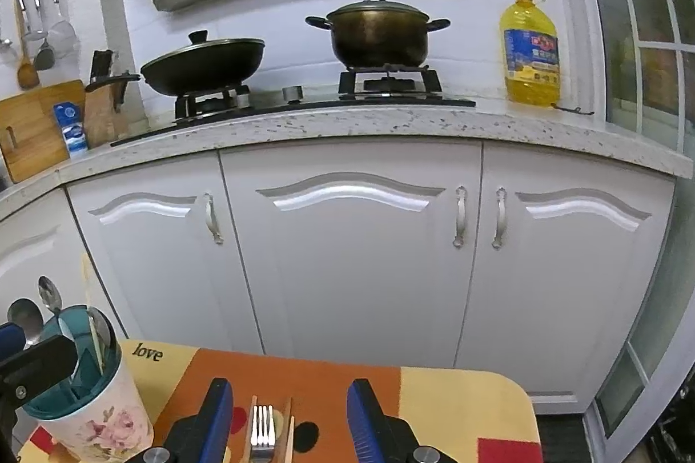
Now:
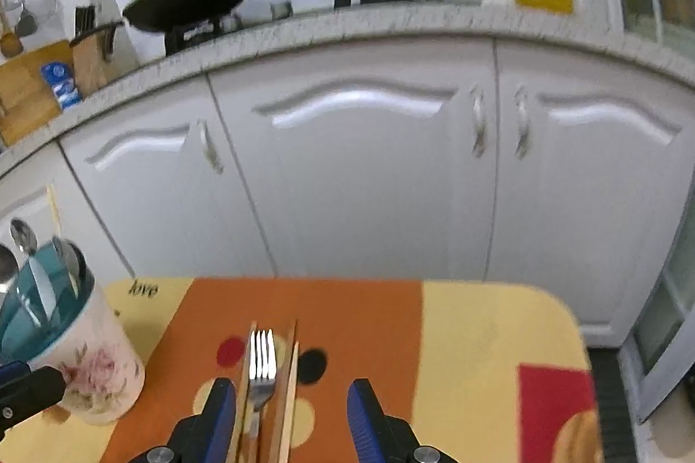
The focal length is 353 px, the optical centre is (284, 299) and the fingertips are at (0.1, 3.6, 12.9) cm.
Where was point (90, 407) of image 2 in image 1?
[107, 459]
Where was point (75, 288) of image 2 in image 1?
[98, 352]
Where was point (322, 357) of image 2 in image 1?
[314, 429]
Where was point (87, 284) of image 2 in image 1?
[116, 355]
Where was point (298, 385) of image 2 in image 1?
[295, 452]
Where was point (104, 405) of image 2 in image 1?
[119, 457]
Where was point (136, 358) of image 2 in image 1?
[147, 418]
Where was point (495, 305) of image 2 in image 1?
[462, 387]
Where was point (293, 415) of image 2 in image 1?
out of view
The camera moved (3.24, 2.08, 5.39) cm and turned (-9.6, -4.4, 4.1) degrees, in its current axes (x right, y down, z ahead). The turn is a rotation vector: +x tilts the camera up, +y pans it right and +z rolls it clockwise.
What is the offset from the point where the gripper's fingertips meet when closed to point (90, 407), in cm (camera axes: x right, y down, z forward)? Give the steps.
Match in image 1: (107, 459)
Lens distortion: noticeable, but triangulation still works here
Without the rotation = (107, 459) rotated by (9.6, 4.4, -4.1) degrees = (158, 398)
Disparity in x = 158 - 90 = 68 px
Pixels from centre = 158 - 284 = -126 px
Depth = (focal length · move right - pixels from centre · move ahead) / disparity = (353 · 3.24 - (-126) · 5.39) / 68 = (1143.72 - (-679.14)) / 68 = 1822.86 / 68 = 26.8 cm
Right of the camera ≈ -17.2 cm
Down from the camera ≈ 9.5 cm
From the fingertips = (right, down, depth) - fingertips = (-17.2, 9.5, 26.8) - (0.1, 3.6, 12.9) = (-17.3, 5.9, 13.9) cm
Between the fingers? no
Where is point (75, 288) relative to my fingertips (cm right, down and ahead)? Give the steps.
Match in image 1: (98, 352)
Lens distortion: too large to triangulate
Depth ≈ 28.8 cm
Right of the camera ≈ -19.5 cm
Down from the camera ≈ -1.1 cm
From the fingertips = (right, down, depth) - fingertips = (-19.5, -1.1, 28.8) - (0.1, 3.6, 12.9) = (-19.6, -4.7, 15.9) cm
Between the fingers? no
